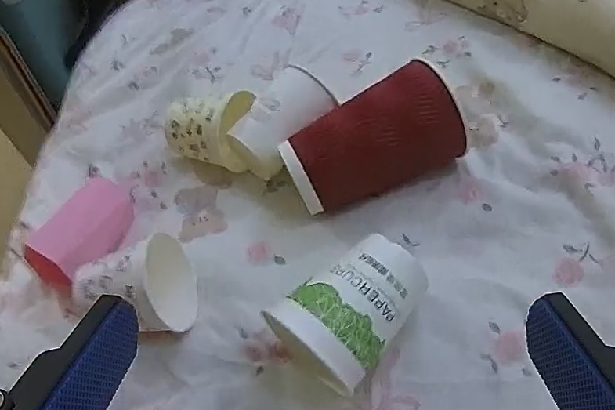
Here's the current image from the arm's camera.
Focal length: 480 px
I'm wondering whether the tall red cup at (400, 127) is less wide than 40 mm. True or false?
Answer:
false
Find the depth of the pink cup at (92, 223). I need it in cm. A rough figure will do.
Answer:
35 cm
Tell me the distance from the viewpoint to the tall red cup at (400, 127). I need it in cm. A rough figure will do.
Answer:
34 cm
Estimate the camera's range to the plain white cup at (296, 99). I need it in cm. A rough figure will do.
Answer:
38 cm
